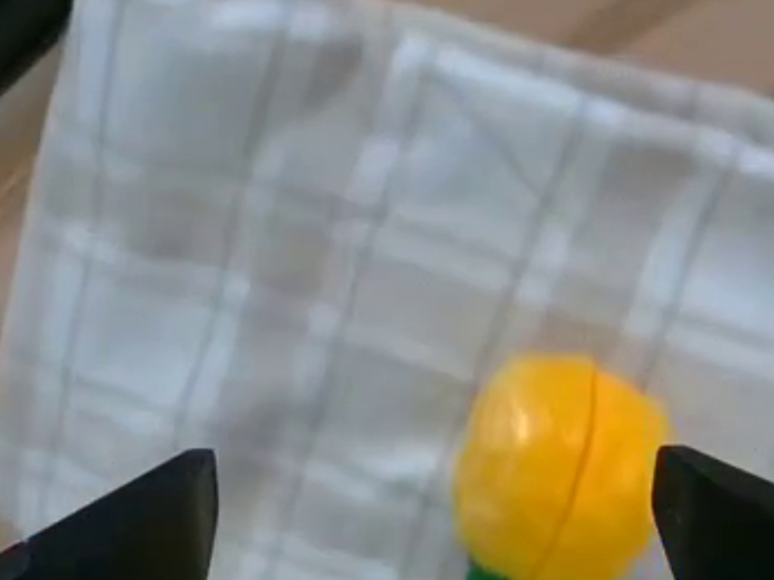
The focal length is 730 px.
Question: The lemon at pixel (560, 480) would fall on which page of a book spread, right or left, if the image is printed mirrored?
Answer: Left.

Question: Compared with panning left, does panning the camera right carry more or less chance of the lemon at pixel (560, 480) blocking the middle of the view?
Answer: More.

